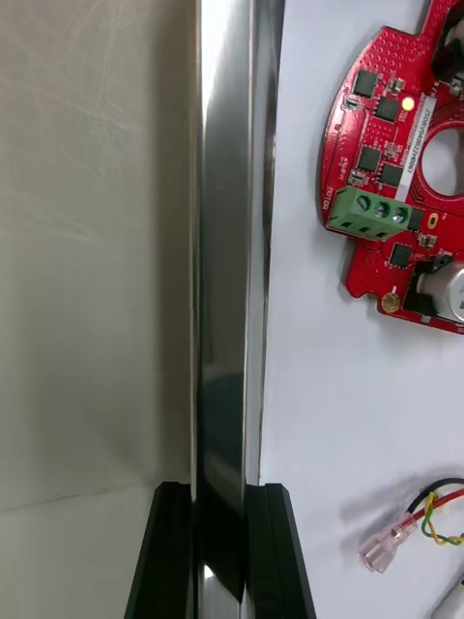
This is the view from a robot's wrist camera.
depth from camera for pixel (313, 187)
Options: 0.371 meters | 0.207 meters | 0.664 meters | 0.116 meters
0.116 meters
Estimate the distance from the camera to pixel (303, 295).
Options: 0.077 meters | 0.122 meters
0.122 meters
Please report the distance between the lens and pixel (443, 132).
Options: 0.114 meters | 0.178 meters | 0.277 meters
0.114 meters
I need the actual distance from pixel (313, 187) to pixel (443, 132), not the on-screen one.
Options: 0.042 meters | 0.070 meters
0.042 meters
